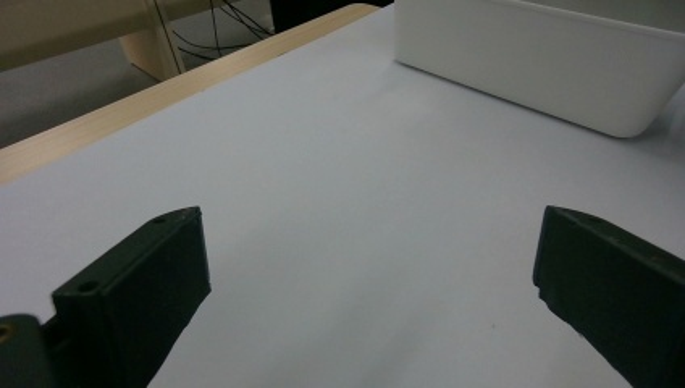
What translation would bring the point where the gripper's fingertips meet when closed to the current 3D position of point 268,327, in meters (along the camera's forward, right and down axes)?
(0.087, -0.052, 0.069)

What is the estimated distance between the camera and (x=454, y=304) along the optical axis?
212mm

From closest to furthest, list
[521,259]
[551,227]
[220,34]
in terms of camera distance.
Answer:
1. [551,227]
2. [521,259]
3. [220,34]

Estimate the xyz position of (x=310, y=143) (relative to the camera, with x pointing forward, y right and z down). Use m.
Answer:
(0.324, -0.029, -0.047)

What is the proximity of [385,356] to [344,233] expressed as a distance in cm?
8.8

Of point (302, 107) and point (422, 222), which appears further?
point (302, 107)

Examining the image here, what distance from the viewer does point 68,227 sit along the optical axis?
0.25m

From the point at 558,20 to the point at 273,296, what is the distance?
31.6 centimetres

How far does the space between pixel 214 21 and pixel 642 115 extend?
7.383ft

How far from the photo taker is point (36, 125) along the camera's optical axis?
1.52 meters

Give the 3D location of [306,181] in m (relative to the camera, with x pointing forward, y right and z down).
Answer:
(0.287, -0.030, -0.010)

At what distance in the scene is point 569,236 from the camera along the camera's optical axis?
0.09 m

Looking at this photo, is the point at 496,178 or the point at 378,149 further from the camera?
the point at 378,149

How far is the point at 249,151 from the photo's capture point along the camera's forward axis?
315mm

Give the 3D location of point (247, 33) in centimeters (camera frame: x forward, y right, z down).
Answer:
(204.8, -55.5, -94.6)

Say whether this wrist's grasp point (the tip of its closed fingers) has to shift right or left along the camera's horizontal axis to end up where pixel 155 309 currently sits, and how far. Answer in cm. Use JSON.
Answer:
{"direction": "left", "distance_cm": 4.8}

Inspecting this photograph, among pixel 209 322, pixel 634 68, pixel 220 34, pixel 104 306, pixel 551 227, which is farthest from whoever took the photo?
pixel 220 34

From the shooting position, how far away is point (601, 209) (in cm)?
26.6

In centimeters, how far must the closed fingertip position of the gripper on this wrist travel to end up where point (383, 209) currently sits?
15.4

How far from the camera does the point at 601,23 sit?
0.28 meters

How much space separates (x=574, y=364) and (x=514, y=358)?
1.24 inches

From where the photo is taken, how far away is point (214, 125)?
0.34m

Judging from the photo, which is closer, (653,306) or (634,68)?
(653,306)

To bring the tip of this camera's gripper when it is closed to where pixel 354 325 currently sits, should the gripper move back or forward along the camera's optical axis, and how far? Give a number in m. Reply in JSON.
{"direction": "forward", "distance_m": 0.088}

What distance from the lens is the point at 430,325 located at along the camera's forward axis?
202 millimetres

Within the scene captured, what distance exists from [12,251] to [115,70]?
2.08 m

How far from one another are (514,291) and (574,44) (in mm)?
222
